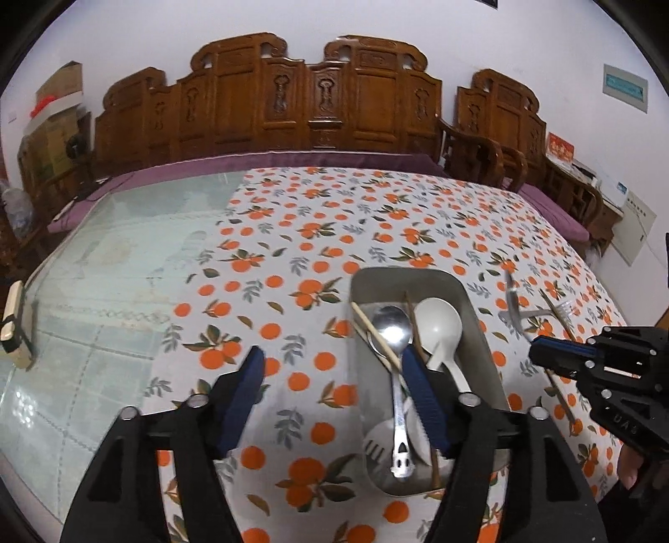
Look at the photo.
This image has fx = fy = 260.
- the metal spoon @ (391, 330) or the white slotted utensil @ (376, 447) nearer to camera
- The white slotted utensil
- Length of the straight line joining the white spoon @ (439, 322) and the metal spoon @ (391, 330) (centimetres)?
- About 5.8 centimetres
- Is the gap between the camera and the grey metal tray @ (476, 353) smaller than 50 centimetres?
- Yes
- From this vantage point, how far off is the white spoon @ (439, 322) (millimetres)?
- About 250 millimetres
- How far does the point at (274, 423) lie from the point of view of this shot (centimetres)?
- About 19.2 centimetres
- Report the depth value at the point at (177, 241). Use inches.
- About 14.8 inches
